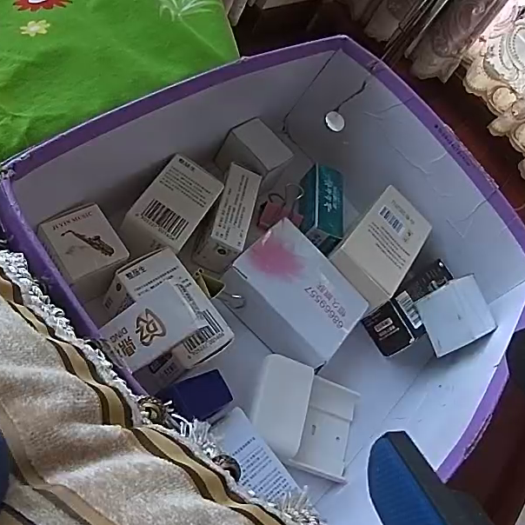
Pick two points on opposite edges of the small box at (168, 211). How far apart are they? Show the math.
True span ≈ 3.9 cm
Edges: (143, 192), (193, 230)
Apparent span = sqrt((193 - 143)^2 + (230 - 192)^2) = 63 px
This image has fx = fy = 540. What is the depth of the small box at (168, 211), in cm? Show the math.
Depth = focal length * true span / apparent span = 540 * 3.9 / 63 = 33.4 cm
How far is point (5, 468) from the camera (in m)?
0.10
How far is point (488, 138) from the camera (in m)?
1.45
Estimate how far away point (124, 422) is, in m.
0.13
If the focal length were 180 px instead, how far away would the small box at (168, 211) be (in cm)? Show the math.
Depth = focal length * true span / apparent span = 180 * 3.9 / 63 = 11.1 cm
